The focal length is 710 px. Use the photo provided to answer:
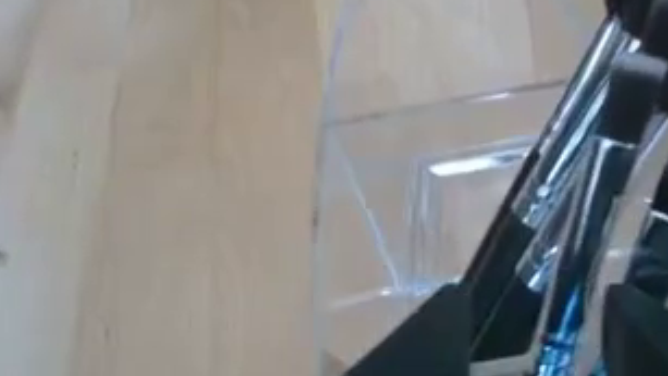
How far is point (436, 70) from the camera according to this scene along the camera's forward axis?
1.059 ft

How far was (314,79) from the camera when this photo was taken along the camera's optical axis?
0.342m

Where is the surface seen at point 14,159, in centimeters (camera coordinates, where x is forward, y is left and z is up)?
(36.6, 14.6, 1.3)

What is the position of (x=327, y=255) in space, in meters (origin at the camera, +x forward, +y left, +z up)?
(0.272, 0.001, -0.025)

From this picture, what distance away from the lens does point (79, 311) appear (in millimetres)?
290

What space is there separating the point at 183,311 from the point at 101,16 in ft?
0.736

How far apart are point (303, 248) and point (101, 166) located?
0.118m

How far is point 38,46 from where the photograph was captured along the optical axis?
0.429 meters

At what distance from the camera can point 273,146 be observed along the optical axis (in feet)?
1.051

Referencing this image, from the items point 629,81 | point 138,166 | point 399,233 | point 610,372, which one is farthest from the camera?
point 138,166

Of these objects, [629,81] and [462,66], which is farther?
[462,66]

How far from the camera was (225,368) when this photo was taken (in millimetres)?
253

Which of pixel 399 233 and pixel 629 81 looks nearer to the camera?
pixel 629 81

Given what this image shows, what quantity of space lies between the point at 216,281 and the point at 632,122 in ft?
0.627

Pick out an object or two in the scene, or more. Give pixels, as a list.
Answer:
- brush handle (540, 372)

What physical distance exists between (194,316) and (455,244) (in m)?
0.099

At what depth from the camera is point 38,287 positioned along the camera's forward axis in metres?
0.305

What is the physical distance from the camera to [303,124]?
1.061ft
